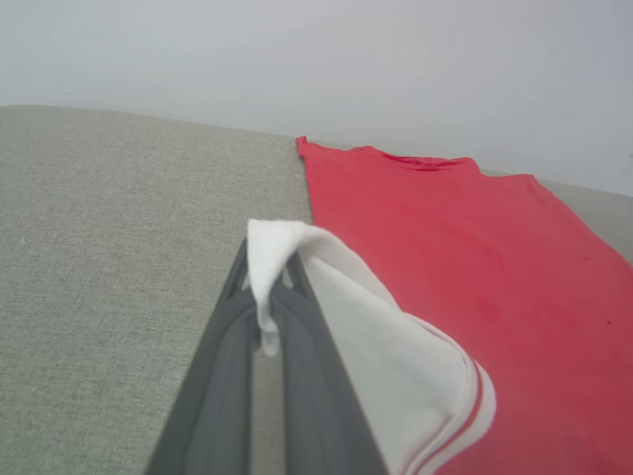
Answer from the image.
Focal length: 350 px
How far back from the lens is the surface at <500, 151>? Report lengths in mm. 729
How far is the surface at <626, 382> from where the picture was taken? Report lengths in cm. 26.9
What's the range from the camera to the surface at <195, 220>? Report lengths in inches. 11.4
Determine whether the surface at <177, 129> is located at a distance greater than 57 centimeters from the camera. no
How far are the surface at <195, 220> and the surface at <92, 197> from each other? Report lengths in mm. 95
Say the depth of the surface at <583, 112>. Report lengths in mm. 686
